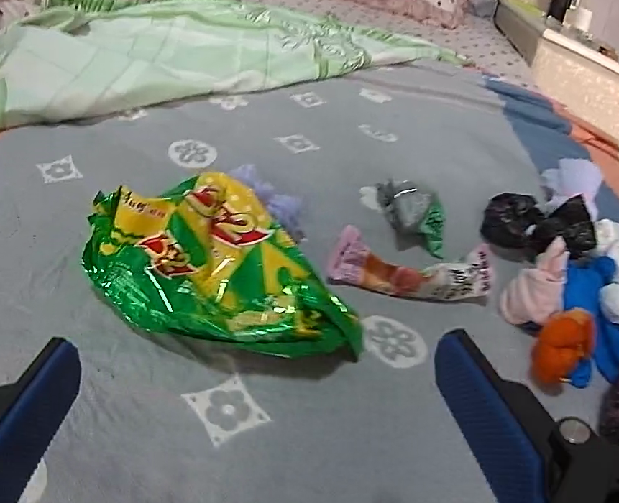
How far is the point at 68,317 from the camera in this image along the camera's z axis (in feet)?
0.75

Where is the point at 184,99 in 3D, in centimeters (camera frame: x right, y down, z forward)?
(-15.0, -18.4, 49.9)

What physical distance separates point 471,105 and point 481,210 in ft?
1.00

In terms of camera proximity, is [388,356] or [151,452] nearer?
[151,452]

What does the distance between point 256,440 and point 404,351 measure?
112 mm

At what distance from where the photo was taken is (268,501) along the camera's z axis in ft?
0.61

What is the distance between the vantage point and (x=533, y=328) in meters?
0.32

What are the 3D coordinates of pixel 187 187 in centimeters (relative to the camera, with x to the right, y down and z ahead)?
(-7.6, -4.0, 26.5)

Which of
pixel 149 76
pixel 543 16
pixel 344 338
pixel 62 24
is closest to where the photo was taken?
pixel 344 338

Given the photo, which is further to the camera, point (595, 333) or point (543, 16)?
point (543, 16)

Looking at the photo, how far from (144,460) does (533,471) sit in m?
0.18

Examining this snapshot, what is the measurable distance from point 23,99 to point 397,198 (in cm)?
39.9

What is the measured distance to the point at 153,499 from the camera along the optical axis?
17.4 centimetres

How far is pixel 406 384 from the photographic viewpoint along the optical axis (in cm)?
25.5

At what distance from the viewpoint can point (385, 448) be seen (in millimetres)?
218

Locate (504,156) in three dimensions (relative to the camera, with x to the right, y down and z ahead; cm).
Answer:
(26.2, -12.0, 53.9)

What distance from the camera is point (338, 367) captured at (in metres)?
0.26

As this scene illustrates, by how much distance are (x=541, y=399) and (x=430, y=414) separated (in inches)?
3.62

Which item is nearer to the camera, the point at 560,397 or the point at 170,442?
the point at 170,442

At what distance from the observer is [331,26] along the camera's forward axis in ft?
2.68

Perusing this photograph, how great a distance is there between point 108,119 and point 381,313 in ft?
1.14

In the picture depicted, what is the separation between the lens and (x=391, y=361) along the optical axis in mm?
267

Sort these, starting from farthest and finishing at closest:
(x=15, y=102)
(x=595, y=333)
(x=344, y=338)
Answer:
(x=15, y=102)
(x=595, y=333)
(x=344, y=338)
